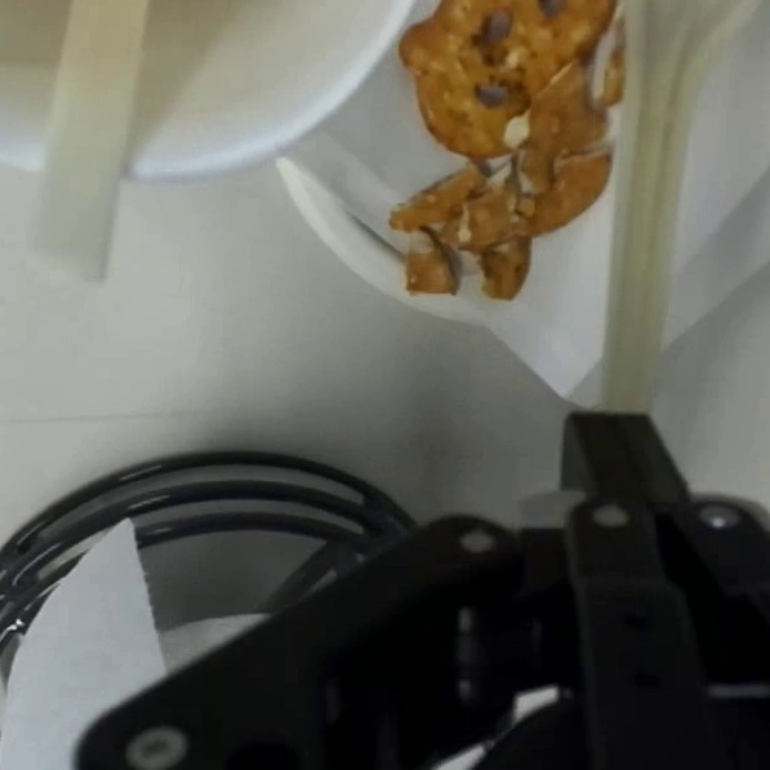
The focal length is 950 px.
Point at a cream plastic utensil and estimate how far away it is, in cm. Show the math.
Pixel: (94, 99)
Edges: (54, 90), (137, 104)
Size in the image = sqrt((137 - 54)^2 + (104 - 90)^2) = 84 px
True size: about 1.2 cm
Distance from the camera = focal length * true size / size in the image = 950 * 1.2 / 84 = 13.6 cm
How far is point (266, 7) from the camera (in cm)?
18.4
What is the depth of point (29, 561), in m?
0.280
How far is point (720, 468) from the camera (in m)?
0.353
